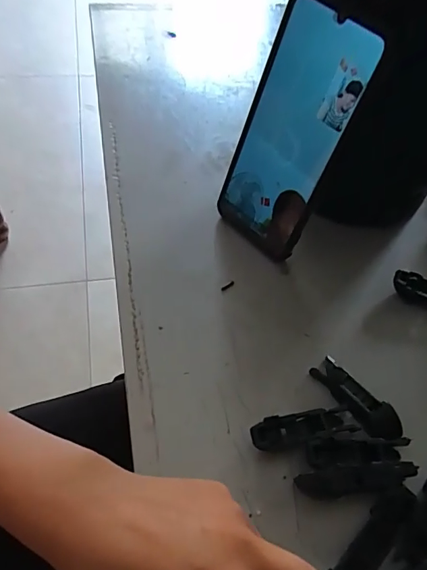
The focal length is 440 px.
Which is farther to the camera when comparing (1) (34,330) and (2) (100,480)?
(1) (34,330)

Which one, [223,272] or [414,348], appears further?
[223,272]

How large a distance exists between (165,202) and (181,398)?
19.0 cm

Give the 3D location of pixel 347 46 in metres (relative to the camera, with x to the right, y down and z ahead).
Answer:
(0.080, -0.140, 0.277)

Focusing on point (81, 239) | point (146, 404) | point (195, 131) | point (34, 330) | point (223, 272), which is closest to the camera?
point (146, 404)

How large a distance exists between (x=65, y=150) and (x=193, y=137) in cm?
97.1

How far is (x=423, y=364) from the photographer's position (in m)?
0.321

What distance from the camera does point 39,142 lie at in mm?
1354

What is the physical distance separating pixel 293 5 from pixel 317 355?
22.2cm

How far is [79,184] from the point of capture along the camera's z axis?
1.259 metres

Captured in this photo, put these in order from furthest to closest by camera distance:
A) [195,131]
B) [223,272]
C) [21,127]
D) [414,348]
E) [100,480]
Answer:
1. [21,127]
2. [195,131]
3. [223,272]
4. [414,348]
5. [100,480]

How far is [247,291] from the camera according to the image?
352mm

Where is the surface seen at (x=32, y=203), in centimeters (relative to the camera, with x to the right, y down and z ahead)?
(-47.2, -20.7, 123.0)

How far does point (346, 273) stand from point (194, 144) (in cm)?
20.6

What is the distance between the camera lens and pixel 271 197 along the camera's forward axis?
0.354 metres

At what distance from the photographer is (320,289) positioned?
34.9cm

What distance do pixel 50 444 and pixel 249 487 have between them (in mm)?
120

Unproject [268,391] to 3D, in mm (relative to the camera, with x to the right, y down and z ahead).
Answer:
(39, 74, 303)

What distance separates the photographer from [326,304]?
0.344 meters

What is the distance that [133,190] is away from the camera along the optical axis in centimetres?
42.0

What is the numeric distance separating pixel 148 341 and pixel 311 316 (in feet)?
0.408

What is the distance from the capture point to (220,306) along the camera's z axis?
1.129 ft
